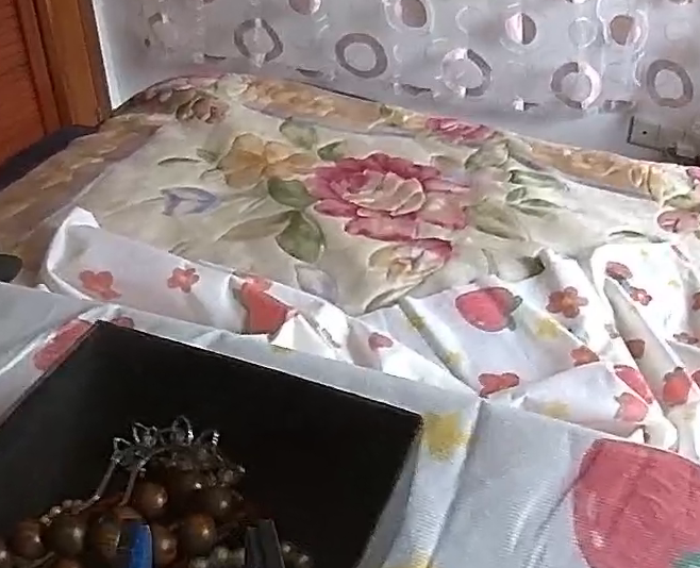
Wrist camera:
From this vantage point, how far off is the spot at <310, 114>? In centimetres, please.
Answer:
124.2 cm.
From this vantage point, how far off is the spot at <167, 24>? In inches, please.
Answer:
79.4 in.
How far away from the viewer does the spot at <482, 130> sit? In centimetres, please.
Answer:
125.0 cm.
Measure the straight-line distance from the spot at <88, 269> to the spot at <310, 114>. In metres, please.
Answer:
0.656 m.
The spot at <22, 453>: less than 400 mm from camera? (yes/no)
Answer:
Yes.
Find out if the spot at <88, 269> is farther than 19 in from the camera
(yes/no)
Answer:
Yes.
